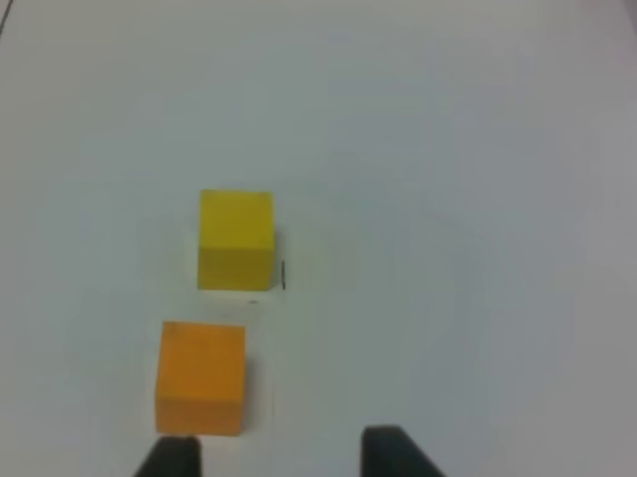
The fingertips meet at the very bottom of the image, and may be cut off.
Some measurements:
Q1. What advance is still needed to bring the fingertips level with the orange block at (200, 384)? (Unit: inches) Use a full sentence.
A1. Ignoring sideways offset, the orange block at (200, 384) is ahead of the fingertips along the approach axis by 8.4 inches.

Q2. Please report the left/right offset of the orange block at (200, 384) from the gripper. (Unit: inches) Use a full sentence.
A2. The side offset from the fingertips to the orange block at (200, 384) works out to 0.7 inches to the left.

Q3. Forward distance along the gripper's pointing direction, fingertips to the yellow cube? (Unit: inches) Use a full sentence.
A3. In the pointing direction, the distance still to close between the jaws and the yellow cube is 11.3 inches.

